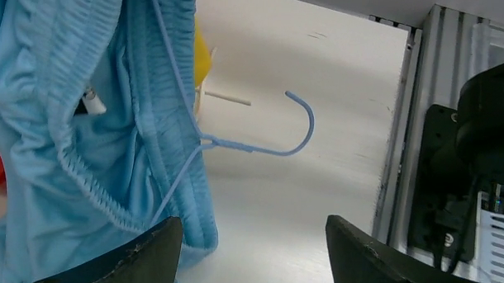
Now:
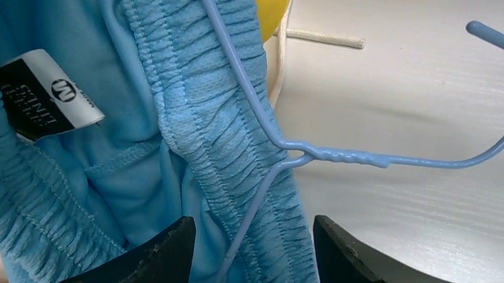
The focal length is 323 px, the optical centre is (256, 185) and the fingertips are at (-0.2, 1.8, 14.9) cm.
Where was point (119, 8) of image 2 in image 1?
[124, 58]
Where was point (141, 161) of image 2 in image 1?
[111, 143]
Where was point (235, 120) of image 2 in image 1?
[175, 123]
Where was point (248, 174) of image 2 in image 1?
[178, 153]
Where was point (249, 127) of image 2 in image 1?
[182, 128]
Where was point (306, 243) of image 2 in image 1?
[207, 195]
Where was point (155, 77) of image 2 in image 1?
[136, 95]
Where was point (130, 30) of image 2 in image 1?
[128, 69]
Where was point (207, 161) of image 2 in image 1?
[156, 143]
